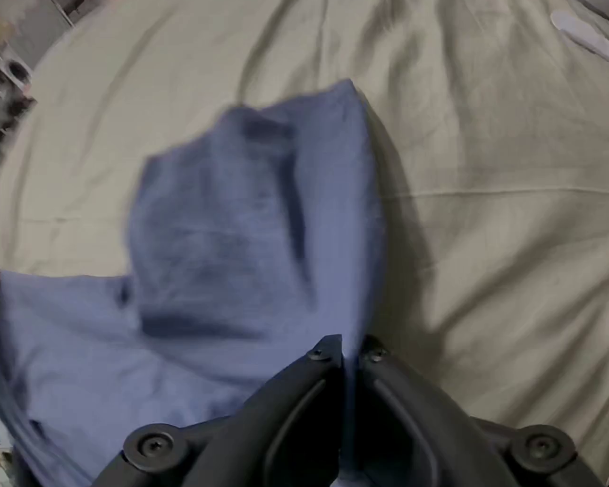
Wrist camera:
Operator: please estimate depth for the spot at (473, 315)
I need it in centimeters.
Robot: 11.6
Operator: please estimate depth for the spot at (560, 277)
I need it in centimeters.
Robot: 10.5
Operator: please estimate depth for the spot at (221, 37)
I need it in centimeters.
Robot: 21.6
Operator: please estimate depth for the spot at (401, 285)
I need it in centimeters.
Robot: 12.9
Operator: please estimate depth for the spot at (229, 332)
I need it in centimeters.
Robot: 14.8
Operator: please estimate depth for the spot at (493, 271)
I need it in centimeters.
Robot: 11.8
